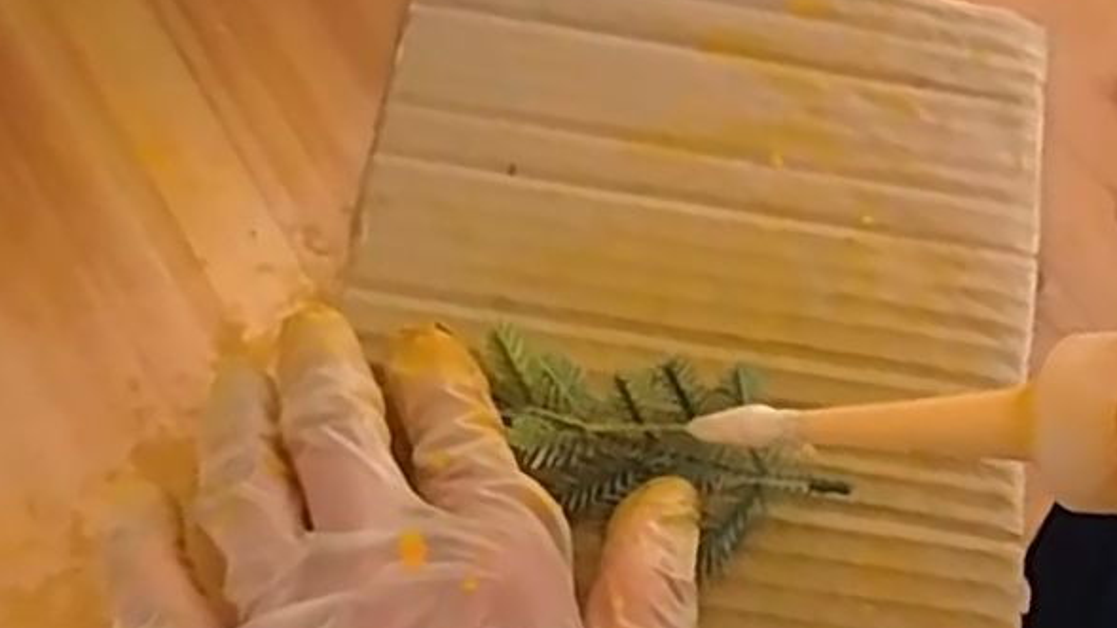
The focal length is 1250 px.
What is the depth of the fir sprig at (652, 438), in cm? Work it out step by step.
Edge pixels: (481, 348), (849, 495)
True span ≈ 9.0 cm
Apparent span = sqrt((849 - 481)^2 + (495 - 348)^2) = 396 px
Distance = focal length * true span / apparent span = 1250 * 9.0 / 396 = 28.4 cm
